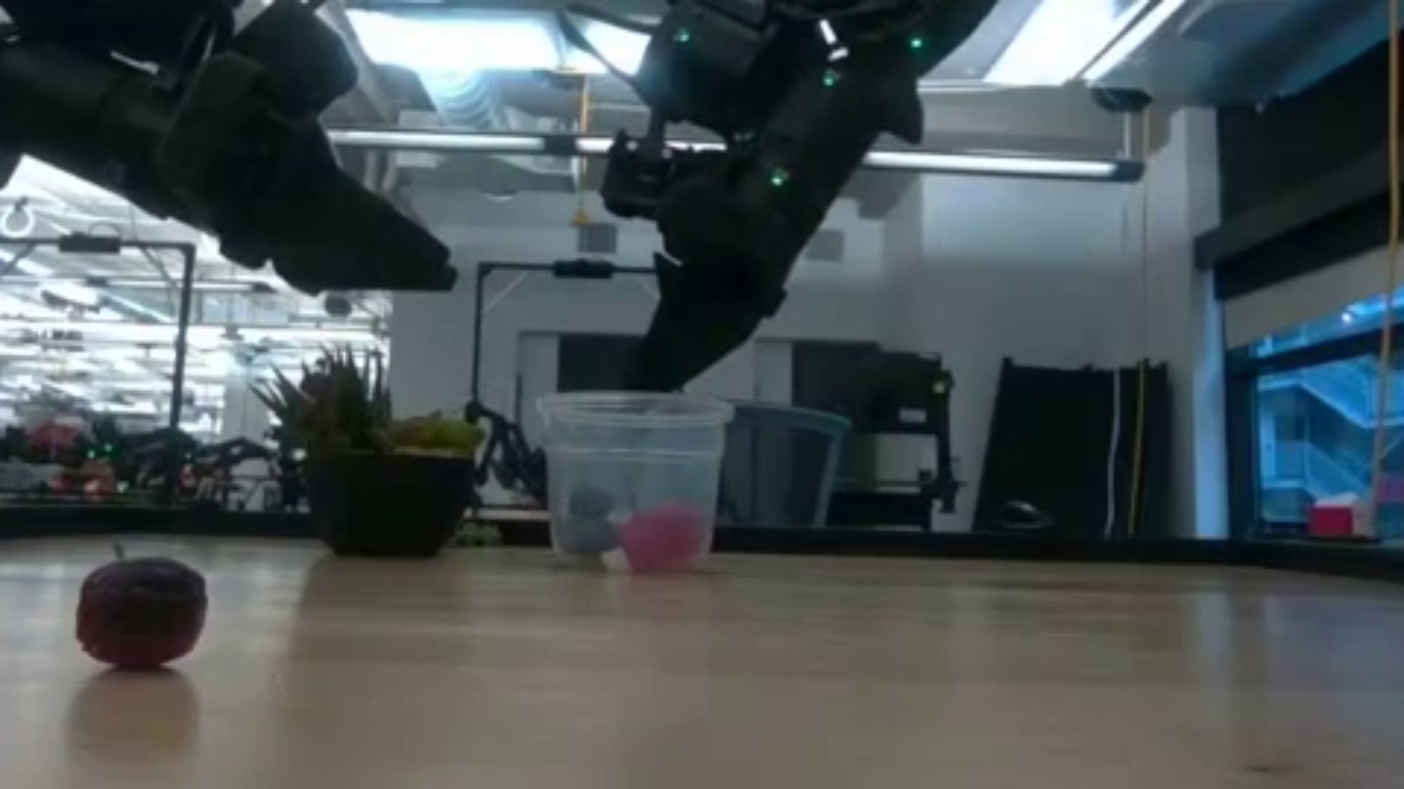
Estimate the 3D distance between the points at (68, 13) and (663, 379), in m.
0.318
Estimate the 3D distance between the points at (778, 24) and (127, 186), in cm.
32.5
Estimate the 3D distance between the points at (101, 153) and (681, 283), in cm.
26.3
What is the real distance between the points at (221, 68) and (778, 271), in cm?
23.3
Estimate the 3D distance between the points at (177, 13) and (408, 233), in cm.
15.1
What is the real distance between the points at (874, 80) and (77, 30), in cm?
38.3
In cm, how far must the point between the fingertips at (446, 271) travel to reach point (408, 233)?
3.2
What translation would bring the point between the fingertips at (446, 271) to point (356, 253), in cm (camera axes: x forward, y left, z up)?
-3.5, 3.1, 0.3
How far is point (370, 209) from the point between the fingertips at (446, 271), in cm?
4.7
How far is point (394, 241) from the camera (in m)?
0.415
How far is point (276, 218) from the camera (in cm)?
39.4
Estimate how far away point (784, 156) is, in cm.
48.8
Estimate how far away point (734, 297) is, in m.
0.468
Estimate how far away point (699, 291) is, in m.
0.469
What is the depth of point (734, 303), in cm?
46.6
